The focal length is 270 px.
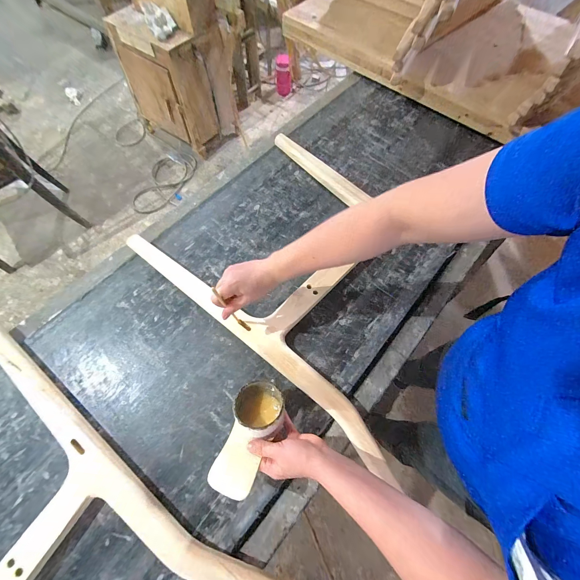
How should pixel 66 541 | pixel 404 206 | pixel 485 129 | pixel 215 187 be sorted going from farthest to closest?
pixel 485 129, pixel 215 187, pixel 66 541, pixel 404 206

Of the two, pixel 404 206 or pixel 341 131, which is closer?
pixel 404 206

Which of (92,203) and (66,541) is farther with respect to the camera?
(92,203)

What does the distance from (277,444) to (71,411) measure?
0.40 meters

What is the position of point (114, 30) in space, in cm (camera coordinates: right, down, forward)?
(-83.5, -123.3, 128.3)

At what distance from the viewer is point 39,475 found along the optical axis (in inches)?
18.57

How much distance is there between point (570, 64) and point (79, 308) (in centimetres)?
120.8

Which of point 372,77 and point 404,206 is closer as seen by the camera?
point 404,206

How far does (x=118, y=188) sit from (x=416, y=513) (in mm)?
1937

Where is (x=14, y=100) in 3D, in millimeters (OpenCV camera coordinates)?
(-1846, -1267, 1801)

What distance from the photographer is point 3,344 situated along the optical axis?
0.54 metres

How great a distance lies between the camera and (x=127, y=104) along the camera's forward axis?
1.86 meters

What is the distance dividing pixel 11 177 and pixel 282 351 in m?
1.38

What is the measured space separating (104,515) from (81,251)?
55.57 inches

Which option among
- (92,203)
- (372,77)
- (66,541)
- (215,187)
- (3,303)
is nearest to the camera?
(66,541)

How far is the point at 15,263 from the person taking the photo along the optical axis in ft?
4.66

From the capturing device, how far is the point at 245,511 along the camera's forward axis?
0.45 meters

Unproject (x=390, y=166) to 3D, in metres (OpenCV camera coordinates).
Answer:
(0.292, -0.359, 0.781)

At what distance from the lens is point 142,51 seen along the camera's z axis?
51.07 inches

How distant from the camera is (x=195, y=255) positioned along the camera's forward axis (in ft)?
2.14

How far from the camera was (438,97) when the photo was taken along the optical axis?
836 millimetres

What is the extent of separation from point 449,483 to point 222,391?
0.45 metres

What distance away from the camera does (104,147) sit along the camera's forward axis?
5.506 feet
